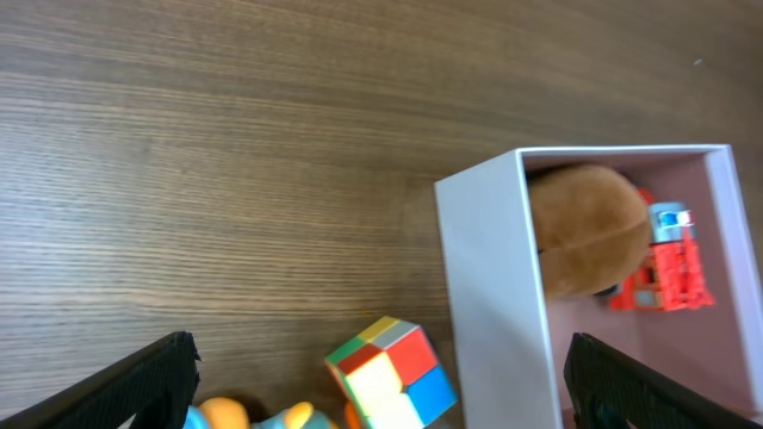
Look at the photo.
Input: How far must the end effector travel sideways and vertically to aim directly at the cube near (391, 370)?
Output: Right by 0.2 inches, down by 3.7 inches.
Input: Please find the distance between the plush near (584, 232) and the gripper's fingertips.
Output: 7.3 inches.
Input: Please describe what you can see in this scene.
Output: A white open box sits on a dark wooden table, with a brown fuzzy object and a red and blue toy inside it. A cube with coloured patches stands next to the box, and some blue and orange objects are partly visible at the bottom edge. Two black gripper fingers reach in from the lower corners.
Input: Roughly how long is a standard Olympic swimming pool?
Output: 50 metres
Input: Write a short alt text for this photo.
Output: A wooden table with a colourful puzzle cube beside a white box holding a brown fuzzy item and a red toy.
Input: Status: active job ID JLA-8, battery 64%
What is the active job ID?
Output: JLA-8
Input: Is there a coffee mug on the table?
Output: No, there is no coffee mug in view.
